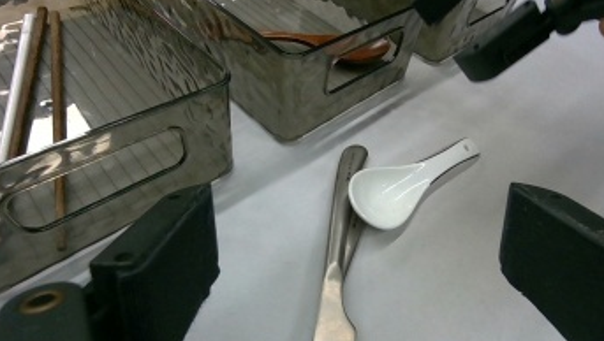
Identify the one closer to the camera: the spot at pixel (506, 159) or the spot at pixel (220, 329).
the spot at pixel (220, 329)
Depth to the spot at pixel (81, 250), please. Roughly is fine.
roughly 22 cm
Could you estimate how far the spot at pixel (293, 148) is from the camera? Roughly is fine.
roughly 28 cm
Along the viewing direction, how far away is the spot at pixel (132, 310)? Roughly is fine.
roughly 6 cm
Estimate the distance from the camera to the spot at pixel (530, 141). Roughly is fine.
roughly 31 cm
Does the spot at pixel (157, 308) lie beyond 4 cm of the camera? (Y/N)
Y
